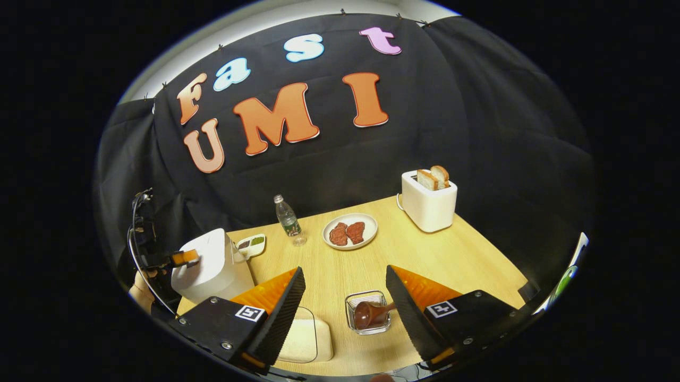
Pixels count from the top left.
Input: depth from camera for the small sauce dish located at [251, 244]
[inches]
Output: Depth: 24.2in.
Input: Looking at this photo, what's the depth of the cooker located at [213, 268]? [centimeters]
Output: Its depth is about 25.9cm.
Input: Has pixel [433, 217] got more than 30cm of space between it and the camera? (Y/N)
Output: Y.
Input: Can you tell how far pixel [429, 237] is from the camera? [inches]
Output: 17.6in.
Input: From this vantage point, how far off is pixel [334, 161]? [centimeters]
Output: Its depth is about 73.8cm.
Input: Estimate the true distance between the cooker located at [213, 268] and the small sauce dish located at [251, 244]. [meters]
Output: Roughly 0.374m.
